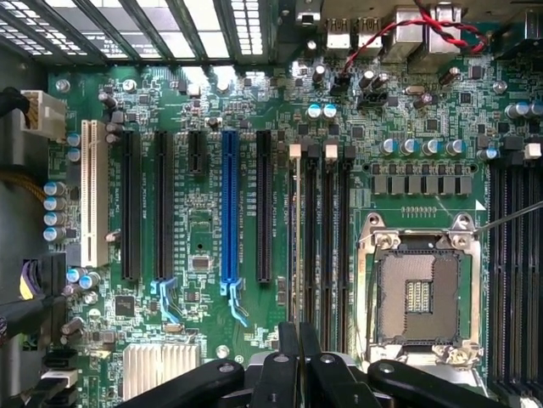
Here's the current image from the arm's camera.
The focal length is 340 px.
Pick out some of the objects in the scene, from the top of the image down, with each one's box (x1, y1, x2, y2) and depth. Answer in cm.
cylindrical capacitor: [312, 65, 326, 84]; 19.4 cm
cylindrical capacitor: [439, 67, 461, 86]; 19.4 cm
cylindrical capacitor: [359, 71, 375, 89]; 19.4 cm
cylindrical capacitor: [371, 72, 389, 89]; 19.4 cm
cylindrical capacitor: [98, 92, 117, 109]; 19.7 cm
cylindrical capacitor: [413, 94, 433, 110]; 19.4 cm
cylindrical capacitor: [505, 102, 529, 120]; 20.0 cm
cylindrical capacitor: [306, 104, 322, 120]; 19.8 cm
white expansion slot: [80, 120, 109, 268]; 19.2 cm
black expansion slot: [256, 130, 273, 283]; 20.1 cm
black expansion slot: [154, 131, 174, 280]; 20.0 cm
black expansion slot: [120, 132, 142, 281]; 20.1 cm
cylindrical capacitor: [445, 139, 463, 156]; 19.8 cm
cylindrical capacitor: [422, 139, 439, 156]; 19.8 cm
cylindrical capacitor: [43, 181, 66, 196]; 19.8 cm
cylindrical capacitor: [43, 196, 66, 212]; 19.8 cm
cylindrical capacitor: [43, 212, 66, 226]; 19.9 cm
cylindrical capacitor: [42, 227, 66, 242]; 19.9 cm
cylindrical capacitor: [79, 272, 100, 290]; 20.0 cm
cylindrical capacitor: [60, 317, 84, 336]; 20.2 cm

